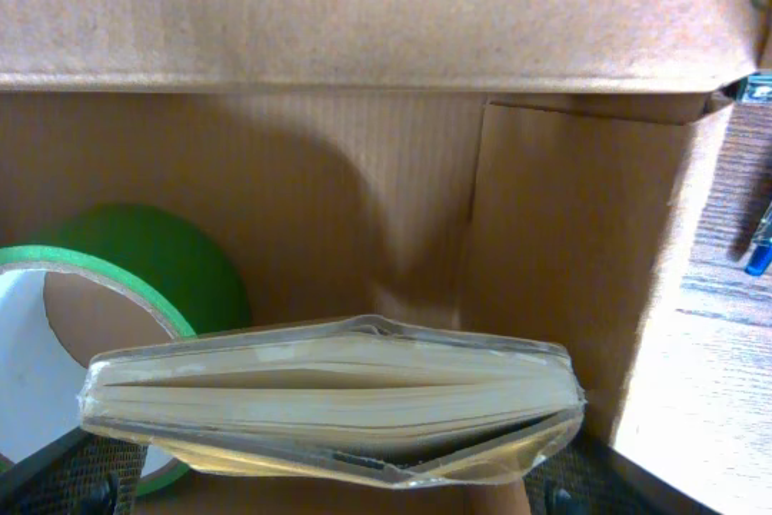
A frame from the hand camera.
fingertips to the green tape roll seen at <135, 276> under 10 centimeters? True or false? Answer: True
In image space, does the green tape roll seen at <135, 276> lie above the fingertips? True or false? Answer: True
